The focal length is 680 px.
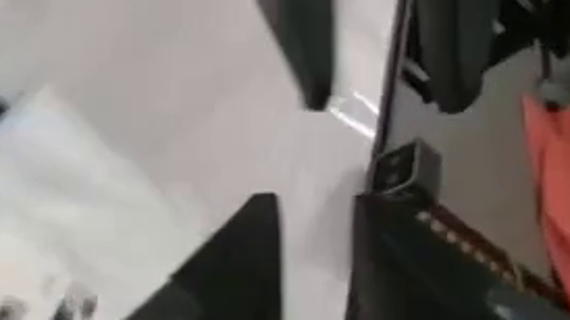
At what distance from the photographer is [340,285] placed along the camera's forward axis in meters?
0.474

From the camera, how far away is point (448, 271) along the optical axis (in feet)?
0.257

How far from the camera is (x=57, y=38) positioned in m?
0.407

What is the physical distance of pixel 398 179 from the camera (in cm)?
53.1

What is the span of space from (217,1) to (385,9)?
230mm

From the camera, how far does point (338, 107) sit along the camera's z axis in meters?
0.561

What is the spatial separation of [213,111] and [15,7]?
14.7 cm

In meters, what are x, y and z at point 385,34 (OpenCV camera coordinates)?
(0.099, -0.125, 0.665)

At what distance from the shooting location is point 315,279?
18.21 inches

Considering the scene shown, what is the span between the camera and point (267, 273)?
0.257 feet

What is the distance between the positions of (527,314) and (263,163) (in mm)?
411

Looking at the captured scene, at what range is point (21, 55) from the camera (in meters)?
0.387

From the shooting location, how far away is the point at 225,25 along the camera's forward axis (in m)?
0.516

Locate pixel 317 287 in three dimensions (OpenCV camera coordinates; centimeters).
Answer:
(2.1, 8.5, 46.0)

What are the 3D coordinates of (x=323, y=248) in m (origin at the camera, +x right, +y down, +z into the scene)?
(0.026, 0.061, 0.480)

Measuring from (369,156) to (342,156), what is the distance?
0.108ft

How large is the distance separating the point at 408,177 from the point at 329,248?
0.293ft
